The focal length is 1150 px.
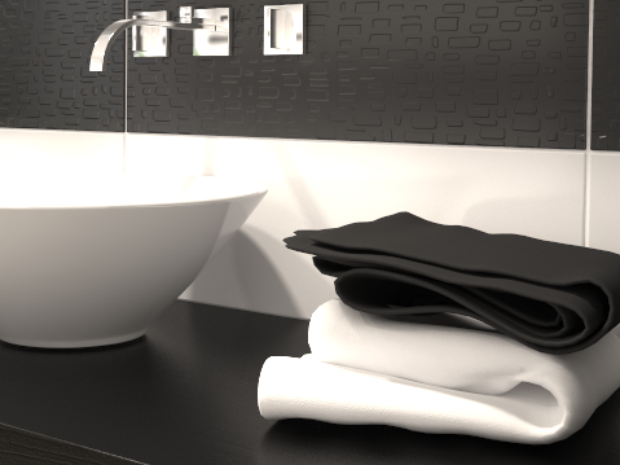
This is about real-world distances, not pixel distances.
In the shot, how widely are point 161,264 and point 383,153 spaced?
392mm

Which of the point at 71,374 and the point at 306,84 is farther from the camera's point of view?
the point at 306,84

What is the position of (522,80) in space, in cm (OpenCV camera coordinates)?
(29, -20, 154)

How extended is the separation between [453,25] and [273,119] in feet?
1.15

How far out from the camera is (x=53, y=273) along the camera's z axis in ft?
4.73

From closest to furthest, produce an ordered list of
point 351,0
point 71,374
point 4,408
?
1. point 4,408
2. point 71,374
3. point 351,0

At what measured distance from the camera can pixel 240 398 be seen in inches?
52.5

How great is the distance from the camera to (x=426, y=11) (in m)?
1.62

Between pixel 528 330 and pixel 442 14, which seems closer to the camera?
pixel 528 330

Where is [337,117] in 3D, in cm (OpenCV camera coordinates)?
(4, -17, 173)

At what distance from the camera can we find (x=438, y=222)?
1643 mm

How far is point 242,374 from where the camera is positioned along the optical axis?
4.73 ft

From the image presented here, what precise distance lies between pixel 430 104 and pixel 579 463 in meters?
0.66

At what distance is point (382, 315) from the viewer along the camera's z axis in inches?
49.7

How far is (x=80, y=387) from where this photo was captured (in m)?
1.37

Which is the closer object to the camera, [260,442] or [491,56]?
[260,442]

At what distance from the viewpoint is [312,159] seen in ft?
5.80

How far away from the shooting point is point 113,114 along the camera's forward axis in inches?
79.5

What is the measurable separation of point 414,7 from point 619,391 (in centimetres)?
61

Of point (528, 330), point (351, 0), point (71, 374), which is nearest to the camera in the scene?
point (528, 330)

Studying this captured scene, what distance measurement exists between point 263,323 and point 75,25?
0.69 meters

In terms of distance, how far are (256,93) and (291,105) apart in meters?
0.07

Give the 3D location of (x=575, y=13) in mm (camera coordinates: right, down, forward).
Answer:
(348, -286, 1489)
